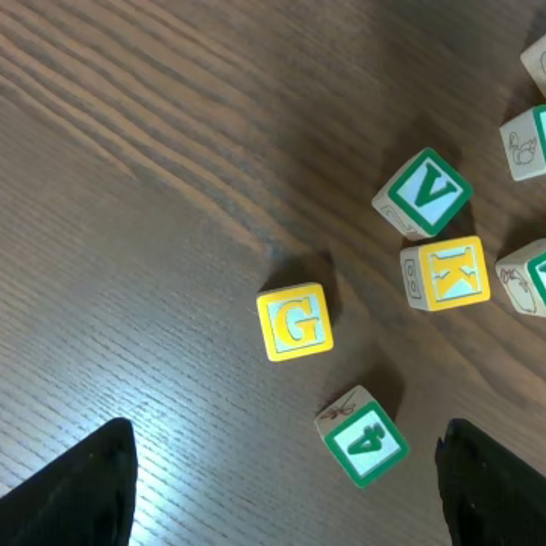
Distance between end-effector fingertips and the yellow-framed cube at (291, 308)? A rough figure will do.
approx. 13 cm

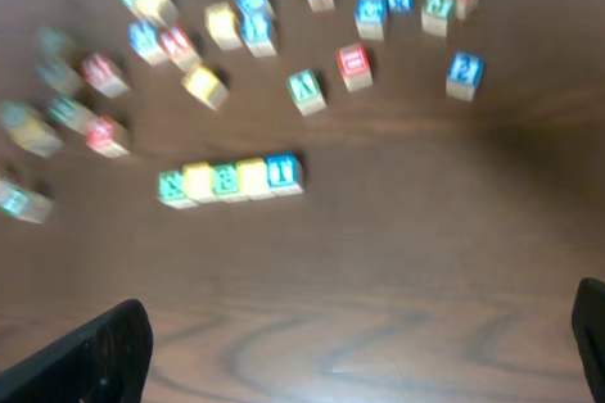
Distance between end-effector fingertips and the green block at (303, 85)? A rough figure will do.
approx. 38 cm

